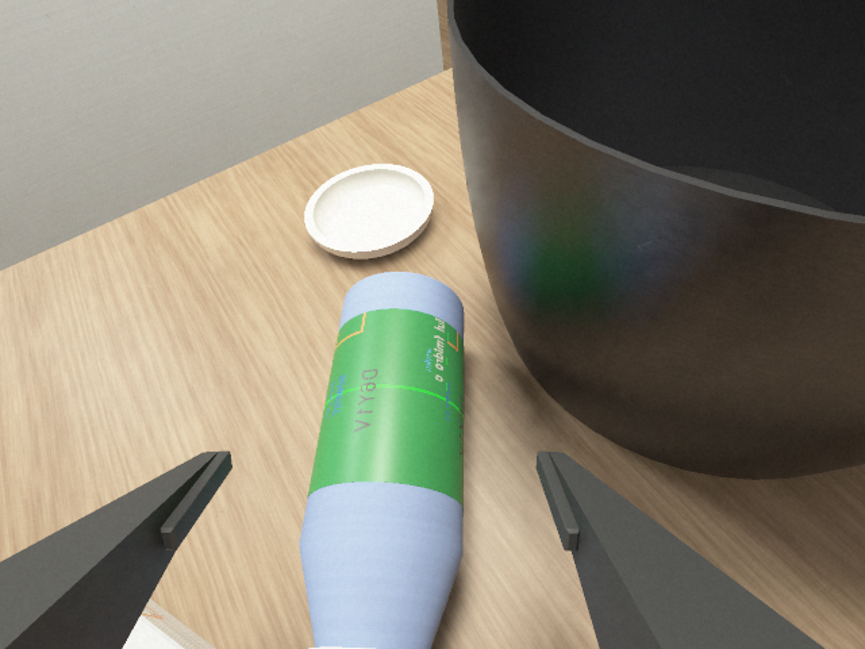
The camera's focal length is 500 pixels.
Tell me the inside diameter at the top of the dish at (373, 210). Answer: Approx. 5.3 centimetres
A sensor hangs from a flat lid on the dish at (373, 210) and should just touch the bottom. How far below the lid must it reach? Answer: Approx. 0.7 centimetres
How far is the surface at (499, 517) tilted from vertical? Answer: Approx. 90°
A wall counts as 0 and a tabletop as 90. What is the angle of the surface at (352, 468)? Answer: Approx. 77°
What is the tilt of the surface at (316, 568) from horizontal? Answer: Approx. 44°
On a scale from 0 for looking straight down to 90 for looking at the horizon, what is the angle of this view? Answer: Approx. 37°
